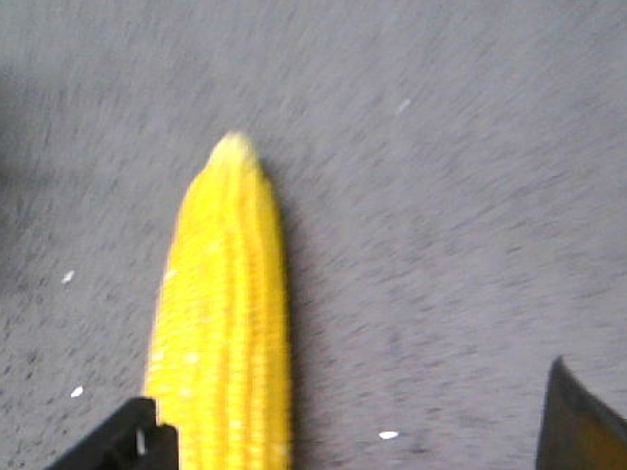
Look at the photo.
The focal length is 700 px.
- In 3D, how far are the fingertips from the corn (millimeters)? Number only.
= 130
